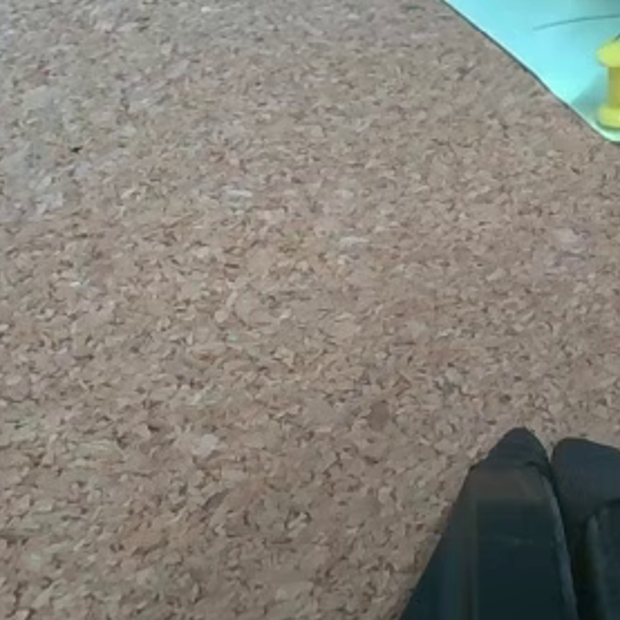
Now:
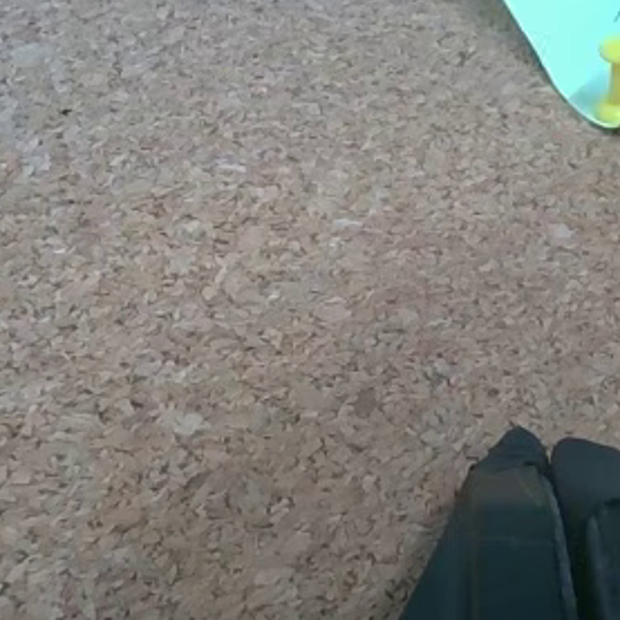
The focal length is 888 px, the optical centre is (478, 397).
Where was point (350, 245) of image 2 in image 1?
[357, 261]
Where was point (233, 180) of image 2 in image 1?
[241, 205]
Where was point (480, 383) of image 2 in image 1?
[491, 391]
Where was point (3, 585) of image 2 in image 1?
[29, 611]
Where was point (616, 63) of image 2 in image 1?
[613, 67]
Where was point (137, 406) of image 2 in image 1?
[154, 430]
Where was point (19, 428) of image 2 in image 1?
[40, 457]
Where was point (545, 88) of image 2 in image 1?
[545, 96]
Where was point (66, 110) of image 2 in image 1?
[76, 148]
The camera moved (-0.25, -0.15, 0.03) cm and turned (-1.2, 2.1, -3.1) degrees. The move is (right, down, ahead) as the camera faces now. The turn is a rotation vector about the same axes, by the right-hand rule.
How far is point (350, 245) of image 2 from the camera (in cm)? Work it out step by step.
In image 1: (357, 261)
Lens distortion: small
With the camera's turn undone = (357, 261) rotated by (1.2, -2.1, 3.1) degrees = (331, 234)
Disparity in x = 331 - 350 = -19 px
Pixels from centre = 331 - 478 = -147 px
Depth = (focal length · move right - pixels from centre · move ahead) / disparity = (888 · (-0.25) - (-147) · 0.03) / (-19) = (-222 - (-4.41)) / (-19) = -217.59 / (-19) = 11.5 cm
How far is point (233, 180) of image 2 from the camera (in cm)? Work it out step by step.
In image 1: (241, 205)
Lens distortion: small
With the camera's turn undone = (241, 205) rotated by (1.2, -2.1, 3.1) degrees = (216, 170)
Disparity in x = 216 - 233 = -17 px
Pixels from centre = 216 - 478 = -262 px
Depth = (focal length · move right - pixels from centre · move ahead) / disparity = (888 · (-0.25) - (-262) · 0.03) / (-17) = (-222 - (-7.86)) / (-17) = -214.14 / (-17) = 12.6 cm
